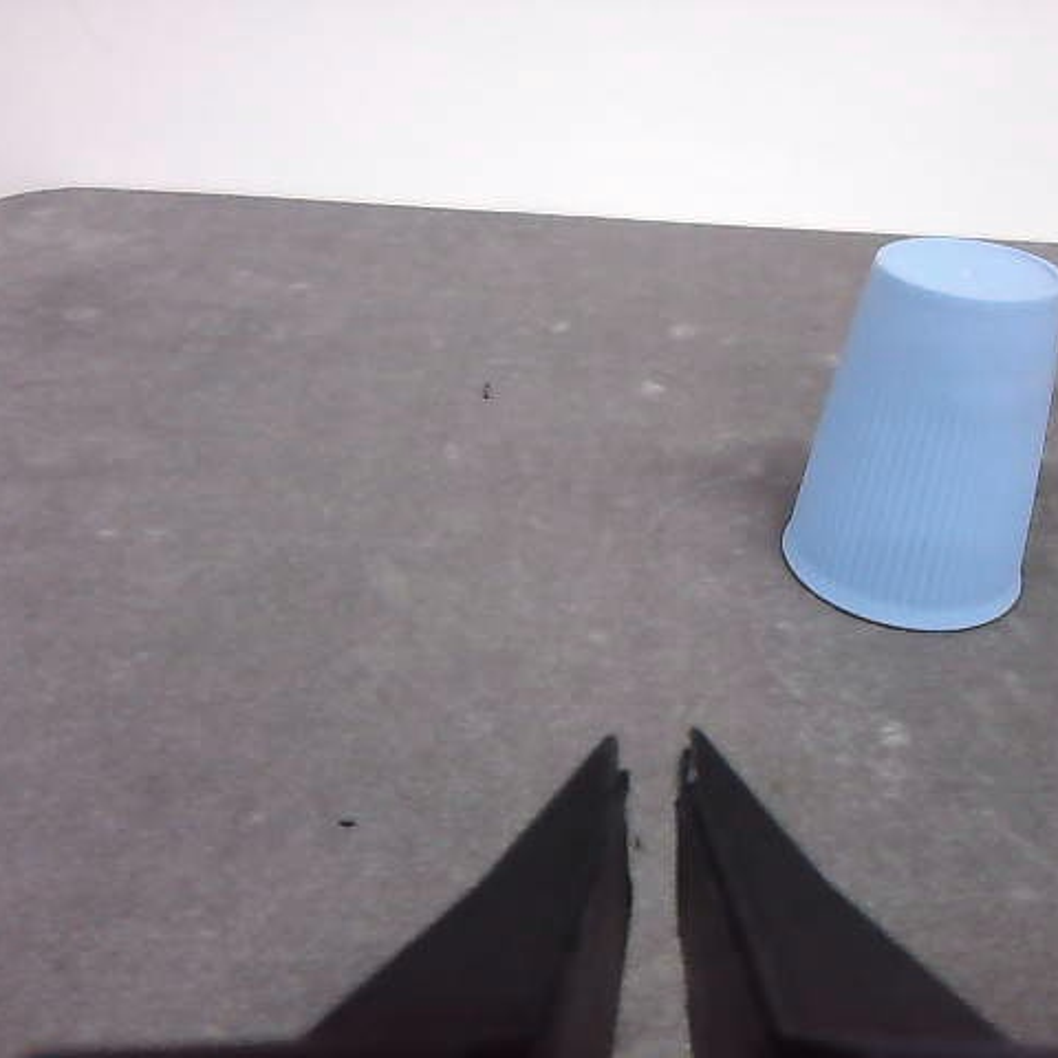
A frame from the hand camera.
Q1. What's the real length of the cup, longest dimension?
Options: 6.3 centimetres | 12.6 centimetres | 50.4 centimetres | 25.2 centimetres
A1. 12.6 centimetres

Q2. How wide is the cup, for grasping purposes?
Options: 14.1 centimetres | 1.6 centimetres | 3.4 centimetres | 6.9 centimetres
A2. 6.9 centimetres

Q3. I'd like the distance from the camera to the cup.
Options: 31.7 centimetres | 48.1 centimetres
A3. 31.7 centimetres

